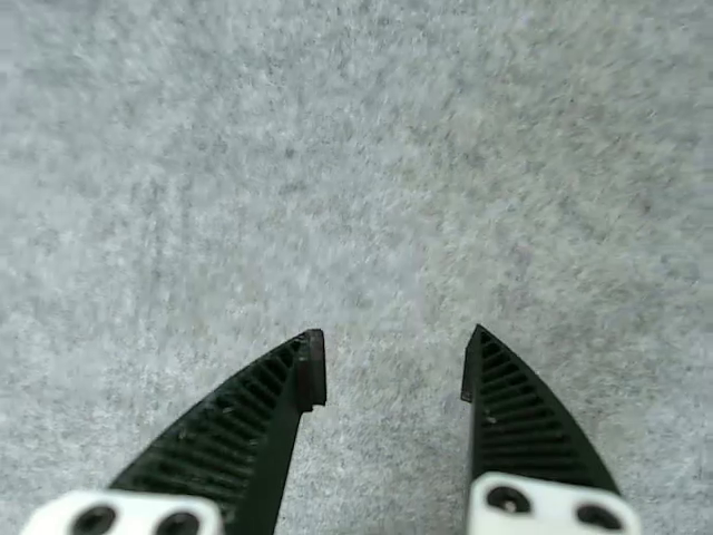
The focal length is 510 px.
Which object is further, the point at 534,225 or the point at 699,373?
the point at 699,373

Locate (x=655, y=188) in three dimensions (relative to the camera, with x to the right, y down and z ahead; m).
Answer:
(0.132, -0.031, 0.215)

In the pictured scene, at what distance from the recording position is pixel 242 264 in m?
0.224

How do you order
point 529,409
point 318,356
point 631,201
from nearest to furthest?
point 529,409
point 318,356
point 631,201

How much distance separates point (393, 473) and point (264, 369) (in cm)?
17.8

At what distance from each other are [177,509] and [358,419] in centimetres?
18.7

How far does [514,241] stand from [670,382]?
110 mm

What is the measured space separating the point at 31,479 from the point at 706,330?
0.341 meters

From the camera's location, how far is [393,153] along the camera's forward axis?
209mm

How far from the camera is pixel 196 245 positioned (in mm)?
221

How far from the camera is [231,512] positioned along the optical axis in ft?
0.250

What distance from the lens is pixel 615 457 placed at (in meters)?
0.259

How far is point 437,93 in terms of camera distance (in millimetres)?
202

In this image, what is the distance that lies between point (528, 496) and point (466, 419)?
0.187 metres

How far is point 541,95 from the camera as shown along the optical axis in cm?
20.3

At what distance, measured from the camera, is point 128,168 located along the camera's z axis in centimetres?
21.0

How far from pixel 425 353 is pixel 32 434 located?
0.198 meters

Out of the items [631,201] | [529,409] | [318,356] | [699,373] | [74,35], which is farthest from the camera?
[699,373]

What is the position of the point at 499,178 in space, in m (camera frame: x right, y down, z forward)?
(0.066, -0.035, 0.213)

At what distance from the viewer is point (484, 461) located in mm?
83

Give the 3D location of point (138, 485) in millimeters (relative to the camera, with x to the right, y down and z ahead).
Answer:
(-32, 35, 79)

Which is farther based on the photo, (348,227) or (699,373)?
(699,373)

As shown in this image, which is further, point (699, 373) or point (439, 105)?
point (699, 373)
